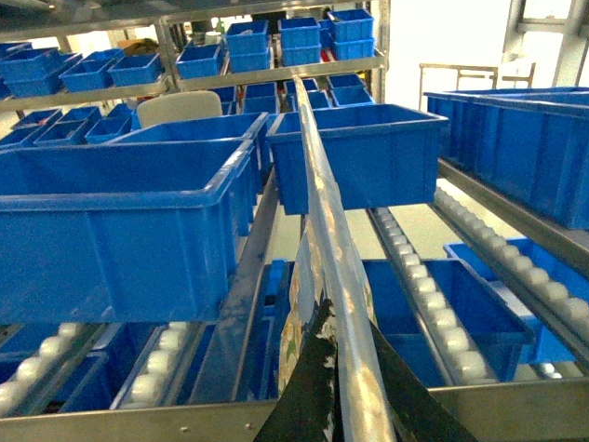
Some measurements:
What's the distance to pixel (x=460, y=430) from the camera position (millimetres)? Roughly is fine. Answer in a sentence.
The camera is 60 millimetres from pixel (x=460, y=430).
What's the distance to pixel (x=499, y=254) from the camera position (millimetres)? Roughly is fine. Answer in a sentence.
The camera is 583 millimetres from pixel (x=499, y=254).
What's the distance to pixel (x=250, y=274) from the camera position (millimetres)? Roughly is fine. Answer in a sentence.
The camera is 513 millimetres from pixel (x=250, y=274).
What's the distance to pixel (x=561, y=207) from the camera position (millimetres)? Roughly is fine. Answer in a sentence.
The camera is 572 millimetres from pixel (x=561, y=207).
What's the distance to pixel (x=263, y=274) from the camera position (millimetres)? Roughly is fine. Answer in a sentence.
The camera is 521 millimetres from pixel (x=263, y=274).
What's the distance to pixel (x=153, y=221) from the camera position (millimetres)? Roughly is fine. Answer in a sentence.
The camera is 436 millimetres from pixel (x=153, y=221).
